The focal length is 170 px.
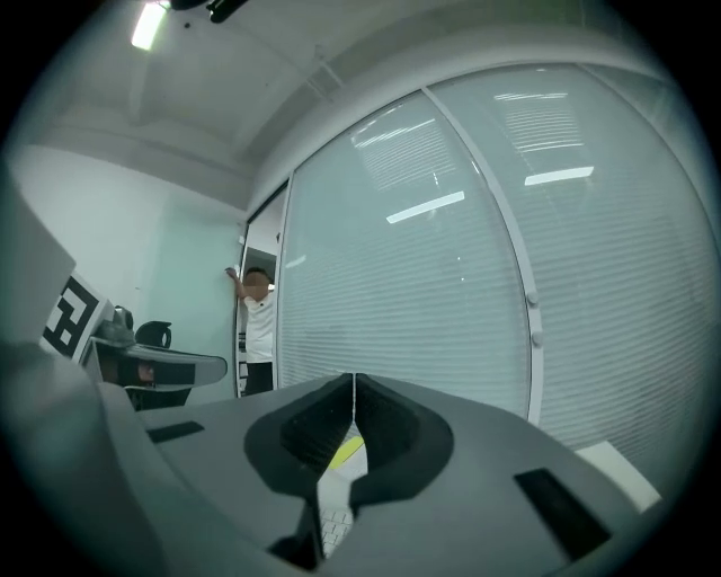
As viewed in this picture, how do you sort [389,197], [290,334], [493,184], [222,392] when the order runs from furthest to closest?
1. [222,392]
2. [290,334]
3. [389,197]
4. [493,184]

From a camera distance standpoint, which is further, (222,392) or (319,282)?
(222,392)

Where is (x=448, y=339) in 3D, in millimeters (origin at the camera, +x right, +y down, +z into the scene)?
(233, 140, 412)

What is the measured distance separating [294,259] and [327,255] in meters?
0.24

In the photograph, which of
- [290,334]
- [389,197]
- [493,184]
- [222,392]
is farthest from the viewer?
[222,392]

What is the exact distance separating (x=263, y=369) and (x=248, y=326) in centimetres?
31.7

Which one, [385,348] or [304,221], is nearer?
[385,348]

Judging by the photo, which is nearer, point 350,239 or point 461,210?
point 461,210

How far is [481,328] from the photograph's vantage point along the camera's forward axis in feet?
1.21

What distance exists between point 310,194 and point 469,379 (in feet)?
3.49

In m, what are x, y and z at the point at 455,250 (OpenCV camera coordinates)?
(0.263, -0.101, 0.433)

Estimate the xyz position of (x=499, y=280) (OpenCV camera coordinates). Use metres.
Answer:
(0.349, -0.018, 0.361)

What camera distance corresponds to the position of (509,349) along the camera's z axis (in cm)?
32.1

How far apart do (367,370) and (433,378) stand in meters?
0.21

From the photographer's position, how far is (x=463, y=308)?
40.4 centimetres

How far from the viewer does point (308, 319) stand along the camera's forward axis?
28.01 inches

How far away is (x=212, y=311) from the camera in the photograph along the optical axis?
109.2cm

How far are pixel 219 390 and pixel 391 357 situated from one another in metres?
1.51

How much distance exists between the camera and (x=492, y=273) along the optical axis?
37.2 cm

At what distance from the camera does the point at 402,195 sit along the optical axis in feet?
1.80

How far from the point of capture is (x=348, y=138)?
2.546 feet

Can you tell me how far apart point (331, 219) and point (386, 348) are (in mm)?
581

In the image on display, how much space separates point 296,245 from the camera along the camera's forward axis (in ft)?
2.77
